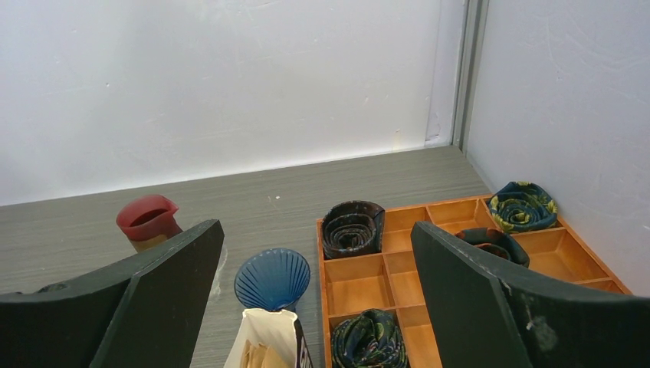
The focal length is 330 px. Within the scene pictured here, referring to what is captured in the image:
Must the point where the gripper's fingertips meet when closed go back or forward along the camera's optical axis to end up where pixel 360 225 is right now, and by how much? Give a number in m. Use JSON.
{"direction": "forward", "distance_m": 0.356}

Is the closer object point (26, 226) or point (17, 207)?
point (26, 226)

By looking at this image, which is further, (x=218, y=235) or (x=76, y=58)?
(x=76, y=58)

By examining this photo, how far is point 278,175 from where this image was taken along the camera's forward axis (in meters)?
0.732

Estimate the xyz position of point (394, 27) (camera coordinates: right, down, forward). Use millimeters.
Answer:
(137, -300, 615)

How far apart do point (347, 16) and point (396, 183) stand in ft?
1.062

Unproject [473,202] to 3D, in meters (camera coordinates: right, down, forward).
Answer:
(0.239, 0.023, 0.519)

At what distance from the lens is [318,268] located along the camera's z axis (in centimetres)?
51.0

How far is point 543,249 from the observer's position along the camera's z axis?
466mm

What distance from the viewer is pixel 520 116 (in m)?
0.525

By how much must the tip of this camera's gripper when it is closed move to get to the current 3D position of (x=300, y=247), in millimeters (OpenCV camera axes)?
(-32, 80, 402)

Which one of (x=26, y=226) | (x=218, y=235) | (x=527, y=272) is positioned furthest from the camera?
(x=26, y=226)

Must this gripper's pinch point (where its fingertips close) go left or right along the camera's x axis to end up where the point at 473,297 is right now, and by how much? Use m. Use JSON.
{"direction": "right", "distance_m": 0.045}

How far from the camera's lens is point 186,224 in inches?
25.18

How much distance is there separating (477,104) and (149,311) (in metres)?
0.701

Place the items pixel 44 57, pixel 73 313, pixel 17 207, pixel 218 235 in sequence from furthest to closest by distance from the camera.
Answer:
pixel 17 207, pixel 44 57, pixel 218 235, pixel 73 313

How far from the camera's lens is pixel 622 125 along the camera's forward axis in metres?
0.351

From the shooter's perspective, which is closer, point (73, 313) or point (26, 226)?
point (73, 313)

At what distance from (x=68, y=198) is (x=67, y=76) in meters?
0.298

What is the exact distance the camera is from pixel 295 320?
30.3 cm

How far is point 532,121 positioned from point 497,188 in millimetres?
162

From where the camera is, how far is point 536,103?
48.2cm

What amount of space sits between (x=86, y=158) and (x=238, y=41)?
1.477ft

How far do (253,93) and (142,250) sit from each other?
369mm

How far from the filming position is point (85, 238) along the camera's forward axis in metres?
0.647

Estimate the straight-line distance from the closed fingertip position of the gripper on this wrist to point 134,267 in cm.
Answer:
7.6

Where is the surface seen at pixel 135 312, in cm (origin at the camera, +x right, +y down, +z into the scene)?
(-4.6, 3.1, 8.2)
